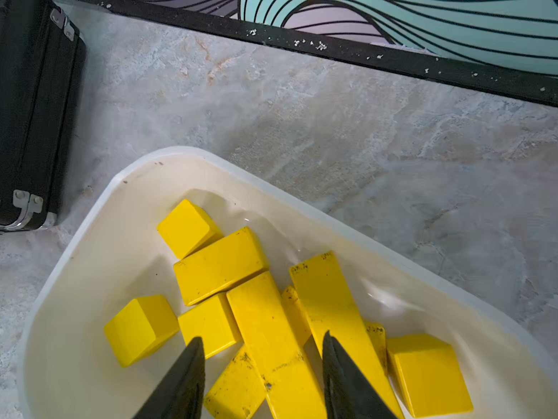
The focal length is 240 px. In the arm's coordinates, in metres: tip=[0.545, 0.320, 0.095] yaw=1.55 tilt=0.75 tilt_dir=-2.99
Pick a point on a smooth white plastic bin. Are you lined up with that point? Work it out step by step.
Smooth white plastic bin: pixel (78, 392)
Spot straight below the gripper: (271, 329)
Gap right in the image ≈ -0.115 m
Gap up in the image ≈ -0.035 m
Image right, in the arm's axes = (cos(yaw), sin(yaw)) = (cos(1.55), sin(1.55)) = (0.021, 1.000)
Image up, in the arm's axes = (-sin(yaw), cos(yaw)) = (-1.000, 0.021)
Move = gap right × image right + gap up × image up = -0.115 × (0.021, 1.000) + (-0.035) × (-1.000, 0.021) = (0.033, -0.116) m
New position = tip + move = (0.545, 0.320) + (0.033, -0.116) = (0.578, 0.204) m
Distance to move = √(0.033² + (-0.116)²) = 0.121 m
Lined up (within 0.02 m)? 0.121 ≥ 0.02, so no
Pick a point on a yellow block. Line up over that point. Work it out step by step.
Yellow block: pixel (425, 367)
Spot straight below the gripper: (271, 329)
Gap right in the image ≈ 0.081 m
Gap up in the image ≈ -0.013 m
Image right, in the arm's axes = (cos(yaw), sin(yaw)) = (cos(1.55), sin(1.55)) = (0.021, 1.000)
Image up, in the arm's axes = (-sin(yaw), cos(yaw)) = (-1.000, 0.021)
Move = gap right × image right + gap up × image up = 0.081 × (0.021, 1.000) + (-0.013) × (-1.000, 0.021) = (0.015, 0.081) m
New position = tip + move = (0.545, 0.320) + (0.015, 0.081) = (0.560, 0.401) m
Distance to move = √(0.015² + 0.081²) = 0.082 m
Lined up before moving (within 0.02 m)? 0.082 ≥ 0.02, so no
